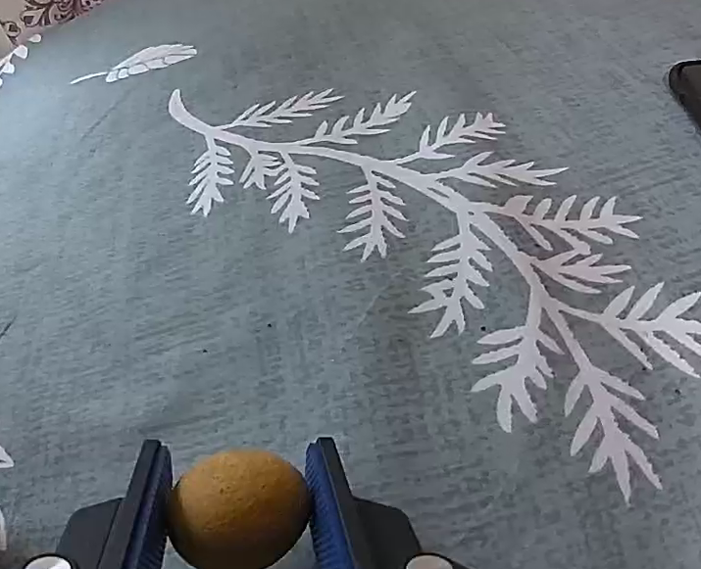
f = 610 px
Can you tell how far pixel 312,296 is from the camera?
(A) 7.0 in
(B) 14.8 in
A
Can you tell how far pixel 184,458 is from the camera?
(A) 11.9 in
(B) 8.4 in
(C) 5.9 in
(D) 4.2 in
C
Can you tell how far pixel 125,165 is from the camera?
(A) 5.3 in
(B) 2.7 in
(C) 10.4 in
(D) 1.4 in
C
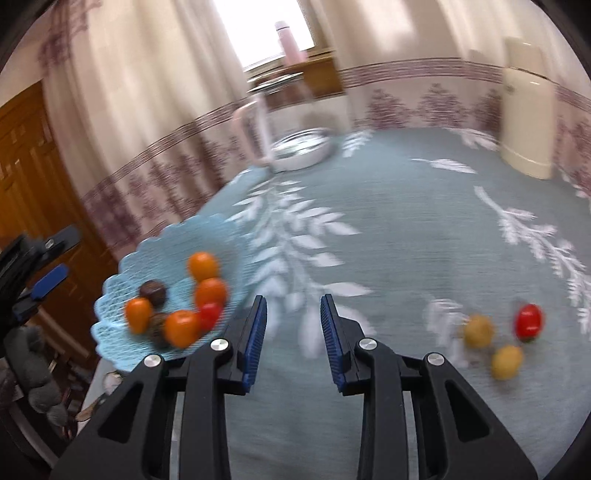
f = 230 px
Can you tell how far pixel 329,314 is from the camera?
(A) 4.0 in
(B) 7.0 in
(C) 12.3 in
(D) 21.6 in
A
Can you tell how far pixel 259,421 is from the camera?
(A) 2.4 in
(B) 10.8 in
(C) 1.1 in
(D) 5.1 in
D
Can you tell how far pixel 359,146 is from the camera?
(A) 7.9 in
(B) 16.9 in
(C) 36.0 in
B
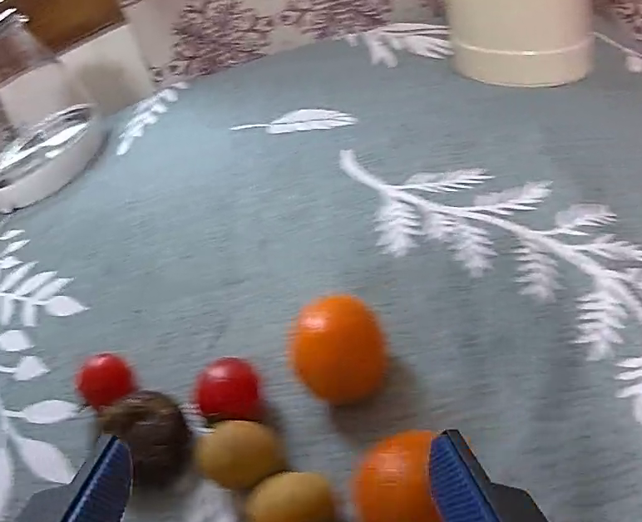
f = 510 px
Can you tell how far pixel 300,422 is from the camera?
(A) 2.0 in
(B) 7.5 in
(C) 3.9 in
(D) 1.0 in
B
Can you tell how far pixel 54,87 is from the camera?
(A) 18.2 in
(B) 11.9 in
A
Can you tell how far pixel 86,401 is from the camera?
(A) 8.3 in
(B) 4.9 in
A
